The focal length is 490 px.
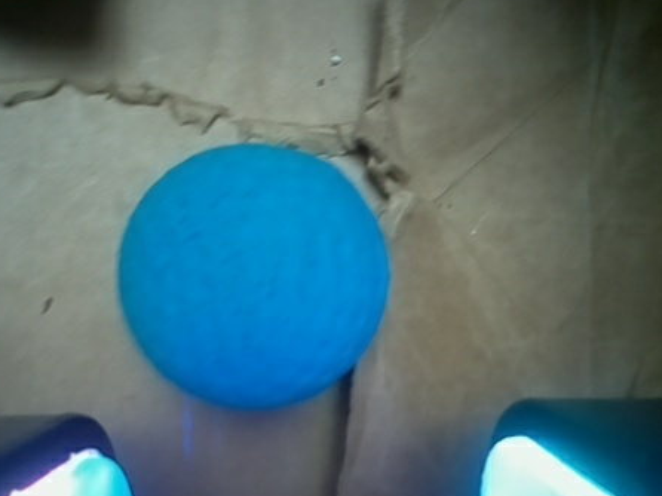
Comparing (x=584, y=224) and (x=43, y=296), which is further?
(x=584, y=224)

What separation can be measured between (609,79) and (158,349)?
0.356 ft

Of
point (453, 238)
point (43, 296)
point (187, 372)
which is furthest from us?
point (453, 238)

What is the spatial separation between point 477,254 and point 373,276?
0.045 m

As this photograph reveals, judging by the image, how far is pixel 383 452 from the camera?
0.297 ft

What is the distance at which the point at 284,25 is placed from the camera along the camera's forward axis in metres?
0.099

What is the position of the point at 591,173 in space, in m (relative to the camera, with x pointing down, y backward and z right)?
(-0.017, -0.111, 0.057)

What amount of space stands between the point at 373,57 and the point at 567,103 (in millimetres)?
44

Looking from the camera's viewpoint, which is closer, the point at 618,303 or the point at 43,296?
the point at 43,296

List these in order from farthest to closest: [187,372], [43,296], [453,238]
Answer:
[453,238], [43,296], [187,372]

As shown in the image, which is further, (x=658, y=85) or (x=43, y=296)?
(x=658, y=85)

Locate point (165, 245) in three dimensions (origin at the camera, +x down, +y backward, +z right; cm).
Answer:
(0.0, -5.9, -2.0)

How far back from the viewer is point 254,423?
90 mm

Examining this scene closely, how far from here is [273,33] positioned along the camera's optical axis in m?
0.098

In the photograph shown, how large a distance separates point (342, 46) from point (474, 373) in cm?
7.1

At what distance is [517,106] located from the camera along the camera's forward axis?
0.349 feet

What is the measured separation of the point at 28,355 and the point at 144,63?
58 mm

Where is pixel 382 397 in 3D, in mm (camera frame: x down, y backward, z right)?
(28, -91, 10)

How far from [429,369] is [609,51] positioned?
8.0cm

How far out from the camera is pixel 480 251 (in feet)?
0.342

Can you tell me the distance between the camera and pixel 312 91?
0.326 feet

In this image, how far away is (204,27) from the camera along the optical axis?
9.5cm

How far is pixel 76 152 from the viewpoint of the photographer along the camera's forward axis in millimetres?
86
